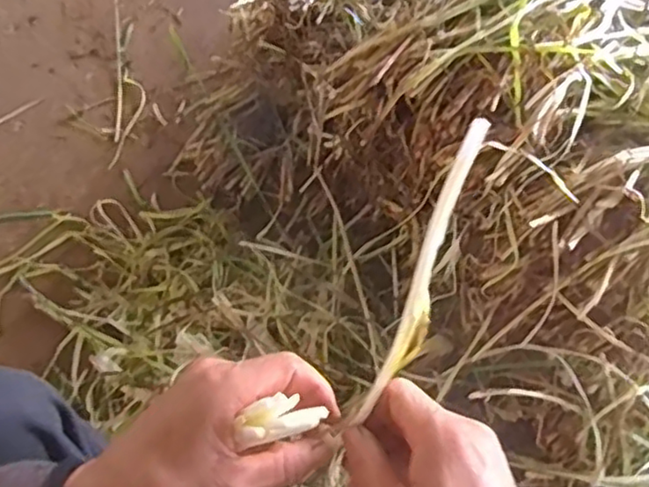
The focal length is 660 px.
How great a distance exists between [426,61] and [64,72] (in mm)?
659

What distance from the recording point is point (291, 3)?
82.4cm

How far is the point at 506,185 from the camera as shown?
653mm

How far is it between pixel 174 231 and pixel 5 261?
0.770 ft

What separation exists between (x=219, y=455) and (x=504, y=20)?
52.6 centimetres

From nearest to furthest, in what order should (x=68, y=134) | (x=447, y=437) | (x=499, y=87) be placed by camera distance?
(x=447, y=437) → (x=499, y=87) → (x=68, y=134)

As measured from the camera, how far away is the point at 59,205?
0.962 meters

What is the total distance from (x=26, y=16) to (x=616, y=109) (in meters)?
0.943

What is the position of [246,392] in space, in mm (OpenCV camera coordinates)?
(-37, 72, 316)

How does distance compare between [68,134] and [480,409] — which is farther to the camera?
[68,134]

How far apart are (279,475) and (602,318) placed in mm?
469

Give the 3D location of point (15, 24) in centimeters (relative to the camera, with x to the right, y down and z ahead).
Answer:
(-51.5, -36.5, 109.7)

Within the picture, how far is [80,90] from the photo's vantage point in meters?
1.038

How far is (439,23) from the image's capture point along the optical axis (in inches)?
26.66

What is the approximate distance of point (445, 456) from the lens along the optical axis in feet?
0.993

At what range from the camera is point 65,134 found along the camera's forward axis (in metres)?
1.013

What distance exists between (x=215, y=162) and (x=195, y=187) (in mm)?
48

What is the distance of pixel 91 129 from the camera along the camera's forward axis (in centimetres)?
101.2

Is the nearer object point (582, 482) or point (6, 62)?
point (582, 482)

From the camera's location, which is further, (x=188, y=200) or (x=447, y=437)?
(x=188, y=200)

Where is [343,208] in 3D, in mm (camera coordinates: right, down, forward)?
(25, -46, 875)

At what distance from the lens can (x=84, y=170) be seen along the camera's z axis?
98.3 cm

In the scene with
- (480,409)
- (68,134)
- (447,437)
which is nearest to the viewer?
(447,437)
